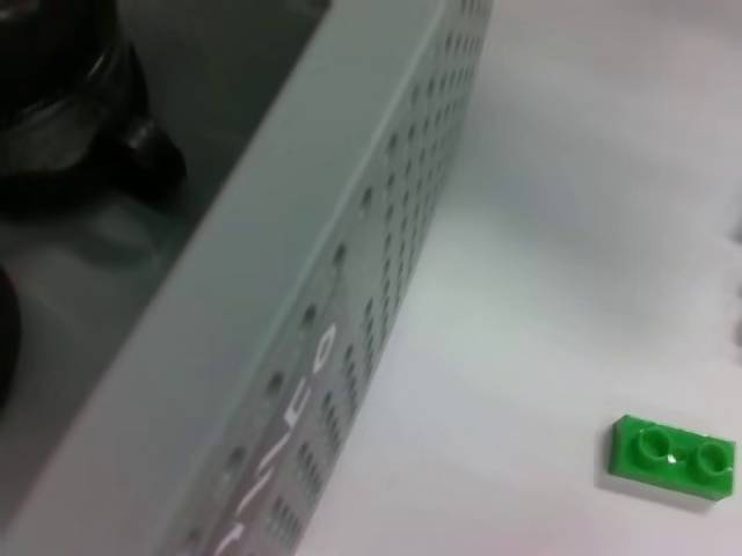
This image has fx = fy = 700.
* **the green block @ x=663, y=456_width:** 17 mm
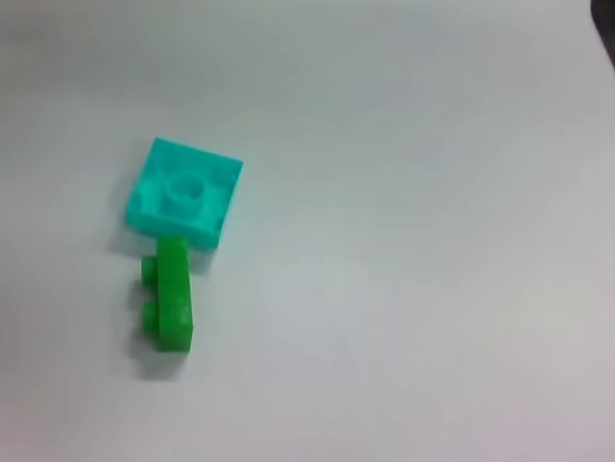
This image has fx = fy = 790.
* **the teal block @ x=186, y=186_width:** 30 mm
